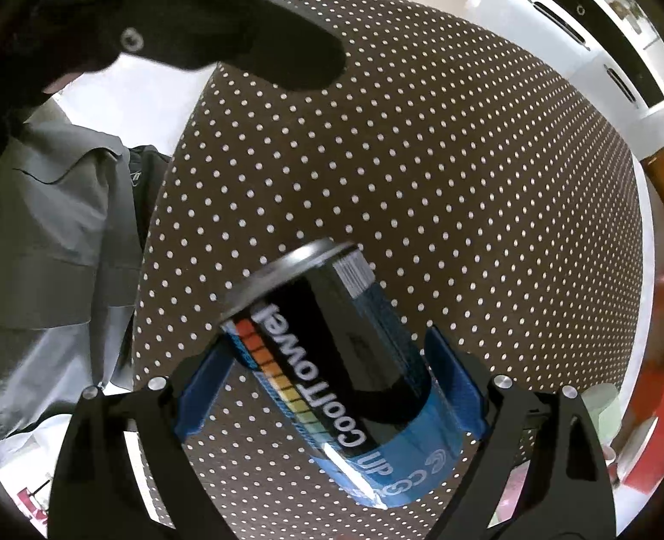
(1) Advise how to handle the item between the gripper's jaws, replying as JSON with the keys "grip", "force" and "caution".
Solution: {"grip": "hold it by opposite sides of its cylindrical body", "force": "gentle but firm", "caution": "avoid squeezing hard enough to dent it, and keep it steady so it does not slip or roll away when set down"}
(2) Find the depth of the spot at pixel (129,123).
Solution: approx. 0.702m
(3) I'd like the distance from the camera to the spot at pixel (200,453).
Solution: approx. 0.133m
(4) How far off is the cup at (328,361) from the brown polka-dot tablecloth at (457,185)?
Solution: approx. 0.133m
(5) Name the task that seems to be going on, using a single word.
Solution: Grasping
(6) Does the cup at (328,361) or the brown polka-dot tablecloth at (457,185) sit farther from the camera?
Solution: the brown polka-dot tablecloth
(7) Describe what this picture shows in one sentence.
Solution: A black gripper with blue pads holds a dark and blue canister labelled as a cooling towel above a brown surface covered in white dots, with some cup-like items and white cabinets or drawers at the right side.
